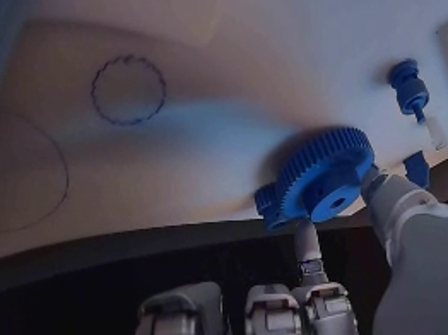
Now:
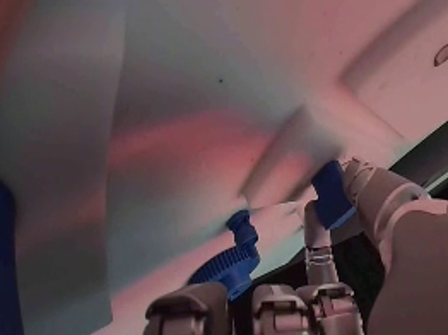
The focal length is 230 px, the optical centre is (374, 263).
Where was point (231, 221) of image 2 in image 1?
[401, 66]
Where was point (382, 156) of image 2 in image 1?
out of view
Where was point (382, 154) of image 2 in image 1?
out of view
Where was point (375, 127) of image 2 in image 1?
out of view
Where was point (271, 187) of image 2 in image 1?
out of view
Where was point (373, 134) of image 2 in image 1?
out of view
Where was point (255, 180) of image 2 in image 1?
out of view
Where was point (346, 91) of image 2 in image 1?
out of view
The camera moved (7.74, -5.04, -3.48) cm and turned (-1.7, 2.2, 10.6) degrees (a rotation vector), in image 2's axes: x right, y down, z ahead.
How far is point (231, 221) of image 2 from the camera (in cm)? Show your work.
In image 1: (401, 66)
Lens distortion: too large to triangulate
Depth ~ 11.6 cm
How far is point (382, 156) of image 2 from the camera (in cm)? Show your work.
In image 1: out of view, so can't triangulate
Depth ~ 17.4 cm
